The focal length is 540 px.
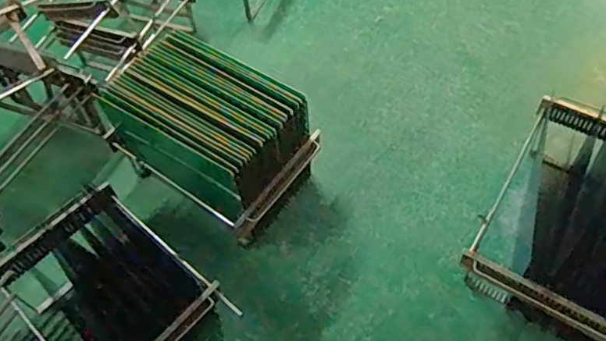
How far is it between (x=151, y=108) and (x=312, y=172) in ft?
2.034

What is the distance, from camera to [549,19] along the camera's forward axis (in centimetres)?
256.8

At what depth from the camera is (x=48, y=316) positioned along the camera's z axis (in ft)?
5.693

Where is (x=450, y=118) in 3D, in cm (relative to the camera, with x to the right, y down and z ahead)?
(59.3, -21.3, 217.5)

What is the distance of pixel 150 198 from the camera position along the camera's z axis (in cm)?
203.5

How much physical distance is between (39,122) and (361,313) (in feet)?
4.206

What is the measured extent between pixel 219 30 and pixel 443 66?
104.3 cm

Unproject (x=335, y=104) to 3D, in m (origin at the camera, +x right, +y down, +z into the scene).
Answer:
(0.132, -0.271, 2.205)

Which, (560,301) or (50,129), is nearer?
(560,301)

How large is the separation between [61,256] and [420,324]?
44.94 inches

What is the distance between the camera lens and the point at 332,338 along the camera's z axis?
1.642 m

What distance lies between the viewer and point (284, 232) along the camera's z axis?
1.853 meters

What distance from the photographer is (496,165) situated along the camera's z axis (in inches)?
79.70

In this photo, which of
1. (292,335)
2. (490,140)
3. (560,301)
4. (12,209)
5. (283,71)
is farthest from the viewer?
(283,71)

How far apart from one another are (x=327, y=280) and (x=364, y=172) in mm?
464

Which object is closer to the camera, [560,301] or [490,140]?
[560,301]

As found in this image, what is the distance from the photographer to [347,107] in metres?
2.194

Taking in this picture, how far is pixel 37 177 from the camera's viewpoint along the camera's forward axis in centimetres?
193.0

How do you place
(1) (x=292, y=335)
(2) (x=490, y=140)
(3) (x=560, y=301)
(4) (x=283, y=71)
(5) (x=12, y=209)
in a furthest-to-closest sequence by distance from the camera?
(4) (x=283, y=71) > (2) (x=490, y=140) > (5) (x=12, y=209) > (1) (x=292, y=335) > (3) (x=560, y=301)

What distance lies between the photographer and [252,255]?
5.960 feet

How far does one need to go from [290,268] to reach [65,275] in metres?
0.731

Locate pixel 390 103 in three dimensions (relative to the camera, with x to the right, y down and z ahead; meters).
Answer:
(0.359, -0.277, 2.205)
